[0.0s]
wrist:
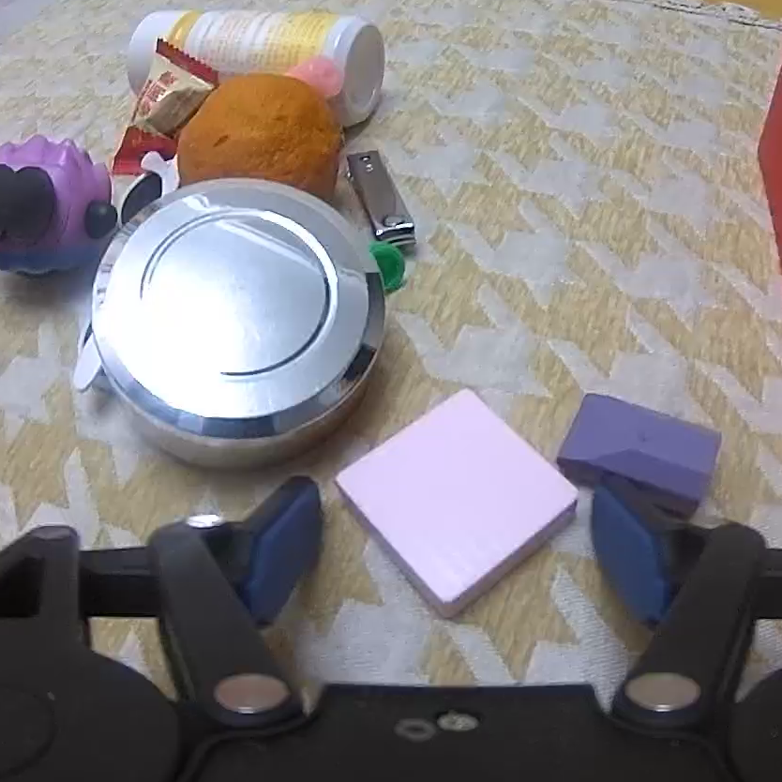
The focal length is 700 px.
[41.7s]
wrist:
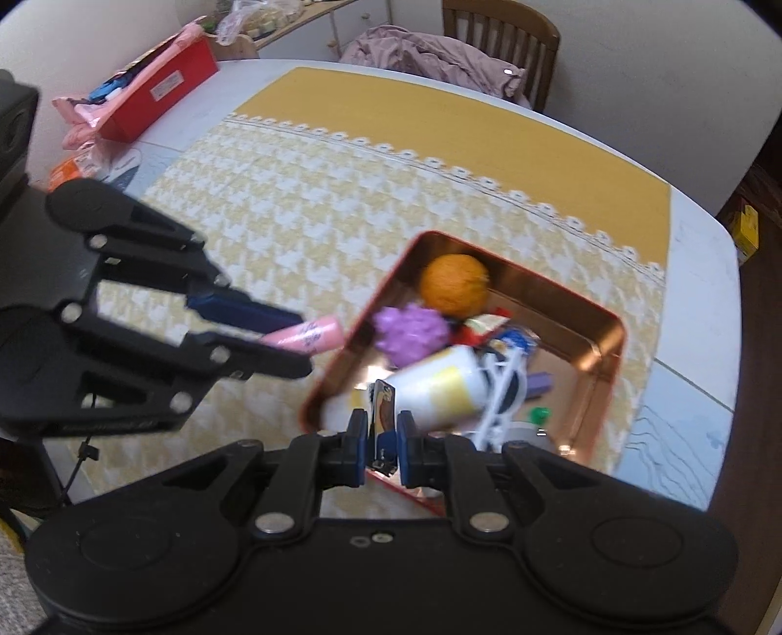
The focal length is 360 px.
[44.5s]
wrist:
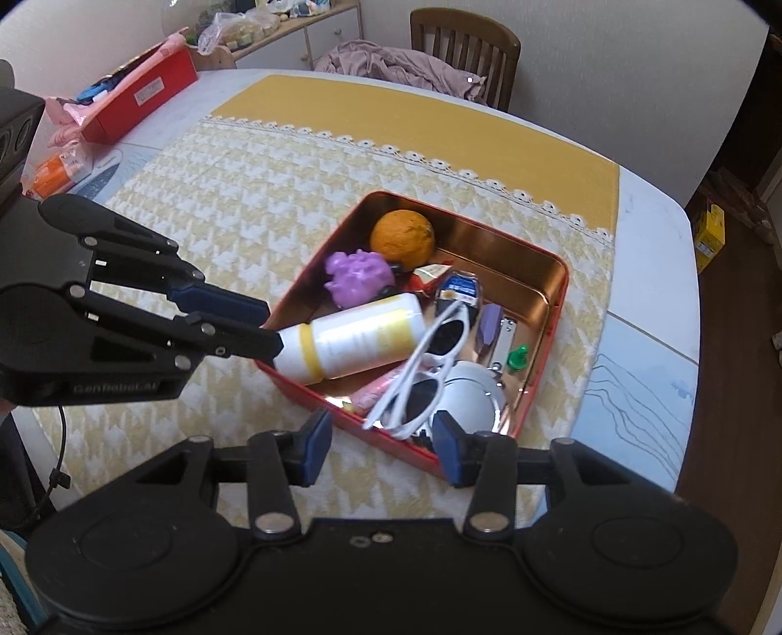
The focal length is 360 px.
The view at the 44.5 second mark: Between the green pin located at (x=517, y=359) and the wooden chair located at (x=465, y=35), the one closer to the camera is the green pin.
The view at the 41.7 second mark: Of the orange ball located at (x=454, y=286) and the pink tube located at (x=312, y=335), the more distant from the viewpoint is the orange ball.
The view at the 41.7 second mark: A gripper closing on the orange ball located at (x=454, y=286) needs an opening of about five centimetres.
